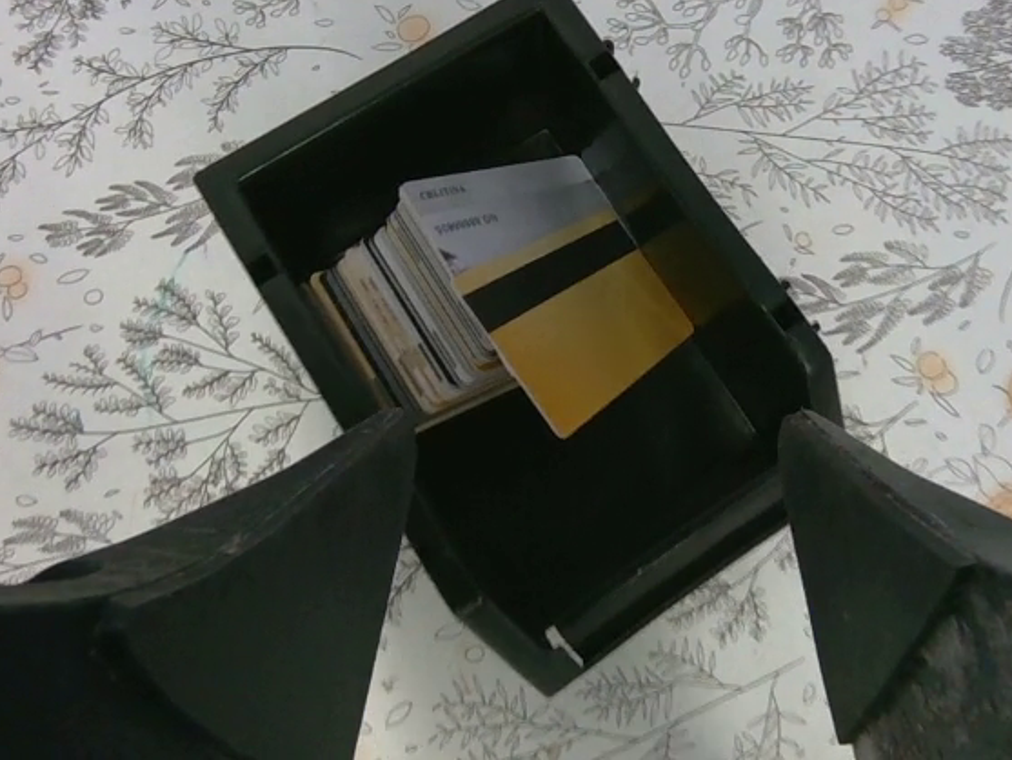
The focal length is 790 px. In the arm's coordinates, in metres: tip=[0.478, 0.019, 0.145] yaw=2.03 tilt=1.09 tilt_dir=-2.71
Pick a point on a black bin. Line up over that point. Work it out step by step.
Black bin: at (573, 528)
Going straight down, the gripper lands at: (583, 465)
Error right in the picture ≈ -0.004 m
Error up in the picture ≈ -0.021 m
Picture right, in the arm's axes = (cos(yaw), sin(yaw)) = (cos(2.03), sin(2.03)) = (-0.443, 0.896)
Picture up, in the arm's axes = (-sin(yaw), cos(yaw)) = (-0.896, -0.443)
Move = error right × picture right + error up × picture up = -0.004 × (-0.443, 0.896) + (-0.021) × (-0.896, -0.443) = (0.021, 0.006) m
Goal = tip + move = (0.478, 0.019) + (0.021, 0.006) = (0.499, 0.025) m
Length of the move = √(0.021² + 0.006²) = 0.022 m
Already lined up (within 0.02 m)? 0.022 ≥ 0.02, so no
